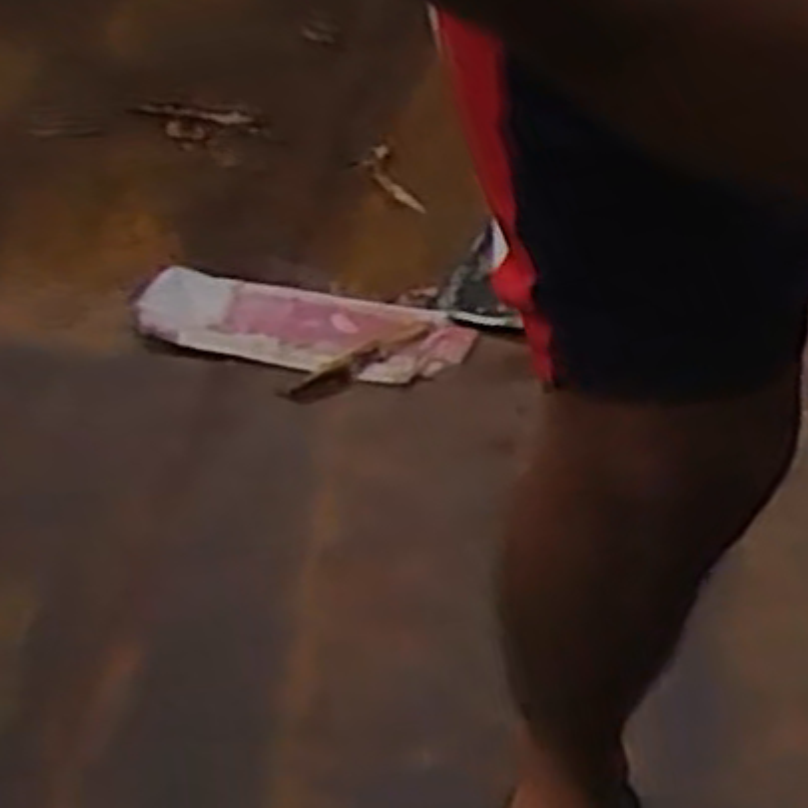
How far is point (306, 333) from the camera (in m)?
1.339
